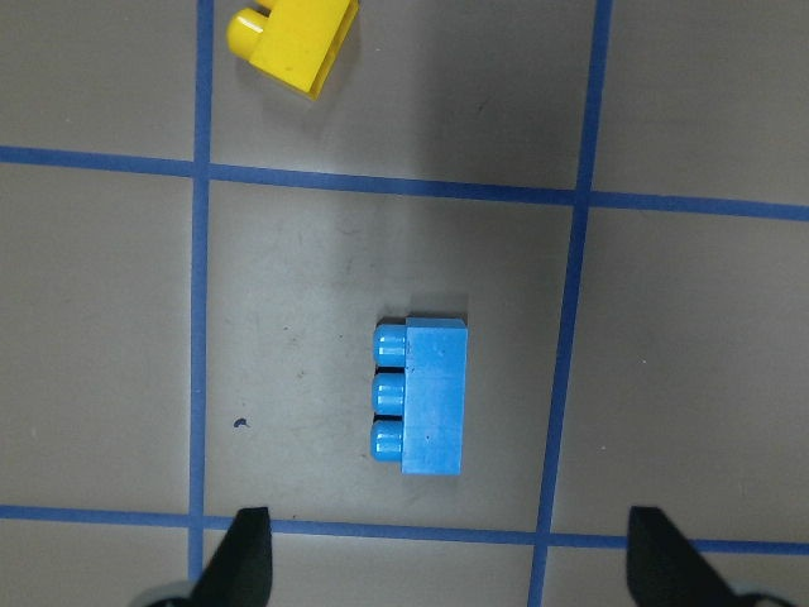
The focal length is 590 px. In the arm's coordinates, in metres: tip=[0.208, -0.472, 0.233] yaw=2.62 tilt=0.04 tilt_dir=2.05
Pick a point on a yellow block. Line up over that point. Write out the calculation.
Yellow block: pixel (293, 44)
Where the gripper would land: (418, 356)
Offset right in the picture ≈ -0.065 m
Offset up in the picture ≈ 0.178 m
Picture right, in the arm's axes = (cos(yaw), sin(yaw)) = (cos(2.62), sin(2.62)) = (-0.867, 0.498)
Picture up, in the arm's axes = (-sin(yaw), cos(yaw)) = (-0.498, -0.867)
Move = offset right · picture right + offset up · picture up = -0.065 · (-0.867, 0.498) + 0.178 · (-0.498, -0.867) = (-0.032, -0.187) m
Goal = tip + move = (0.208, -0.472) + (-0.032, -0.187) = (0.176, -0.659) m
Length of the move = √((-0.032)² + (-0.187)²) = 0.190 m
Lined up before moving (within 0.02 m)? 0.190 ≥ 0.02, so no
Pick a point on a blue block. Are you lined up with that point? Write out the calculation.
Blue block: pixel (420, 391)
Where the gripper would land: (418, 356)
Offset right in the picture ≈ 0.001 m
Offset up in the picture ≈ -0.022 m
Picture right, in the arm's axes = (cos(yaw), sin(yaw)) = (cos(2.62), sin(2.62)) = (-0.867, 0.498)
Picture up, in the arm's axes = (-sin(yaw), cos(yaw)) = (-0.498, -0.867)
Move = offset right · picture right + offset up · picture up = 0.001 · (-0.867, 0.498) + (-0.022) · (-0.498, -0.867) = (0.010, 0.020) m
Goal = tip + move = (0.208, -0.472) + (0.010, 0.020) = (0.218, -0.452) m
Length of the move = √(0.010² + 0.020²) = 0.022 m
Lined up (within 0.02 m)? 0.022 ≥ 0.02, so no
